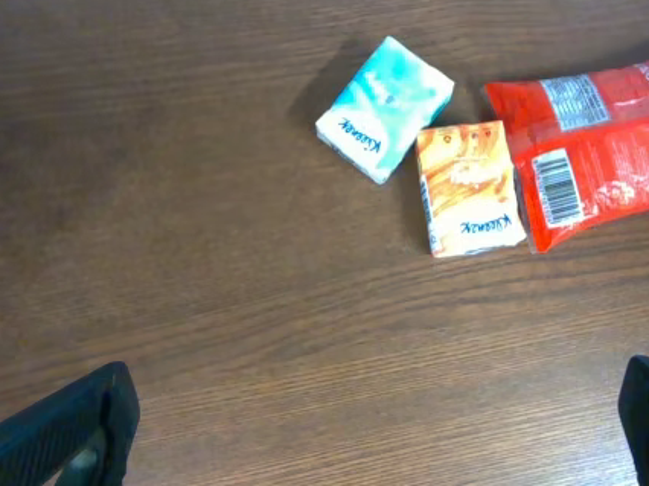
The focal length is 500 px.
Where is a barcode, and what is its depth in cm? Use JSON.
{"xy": [552, 165], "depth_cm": 29.1}
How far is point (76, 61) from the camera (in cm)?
31.9
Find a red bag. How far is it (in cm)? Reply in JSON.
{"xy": [619, 133], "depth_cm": 29.4}
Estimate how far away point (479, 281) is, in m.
0.307
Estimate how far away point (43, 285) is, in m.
0.287
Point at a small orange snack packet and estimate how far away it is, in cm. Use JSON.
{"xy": [463, 151], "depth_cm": 29.3}
